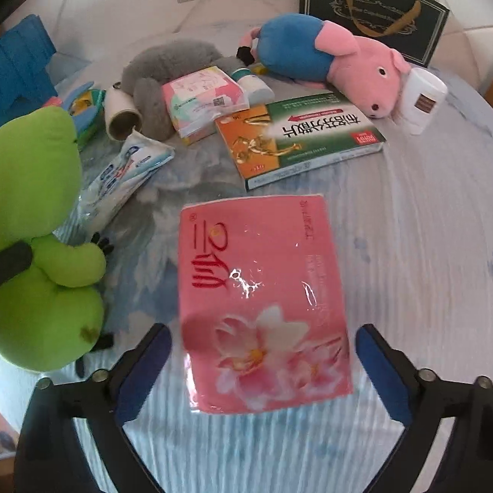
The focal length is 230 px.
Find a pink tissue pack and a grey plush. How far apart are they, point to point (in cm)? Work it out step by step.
Pink tissue pack: pixel (263, 322), depth ≈ 11.1 cm
Grey plush: pixel (147, 77), depth ≈ 17.9 cm
Difference across the image ≈ 26.8 cm
Depth difference = 17.9 − 11.1 = 6.8 cm
Total distance = √(difference across the image² + depth difference²) = √(26.8² + 6.8²) = 27.6 cm
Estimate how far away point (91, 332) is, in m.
0.136
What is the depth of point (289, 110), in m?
0.192
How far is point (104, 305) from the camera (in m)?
0.167
